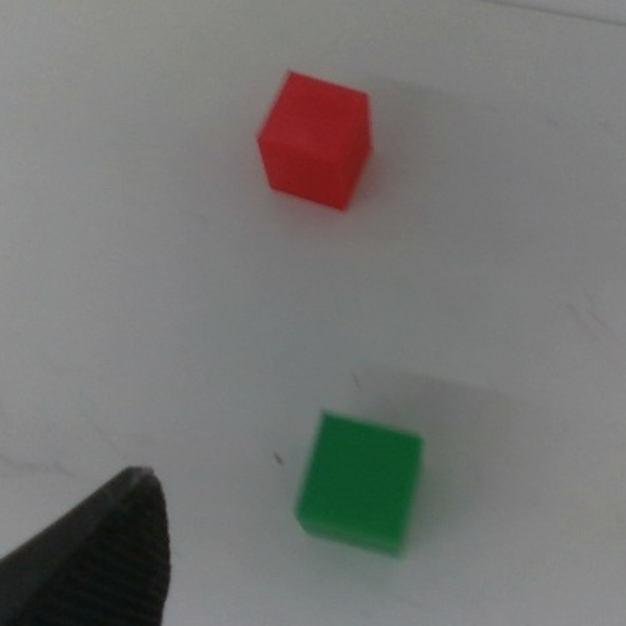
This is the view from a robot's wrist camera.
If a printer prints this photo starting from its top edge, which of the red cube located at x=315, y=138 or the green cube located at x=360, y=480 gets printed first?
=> the red cube
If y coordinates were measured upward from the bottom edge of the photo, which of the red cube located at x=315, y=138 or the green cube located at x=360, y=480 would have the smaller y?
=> the green cube
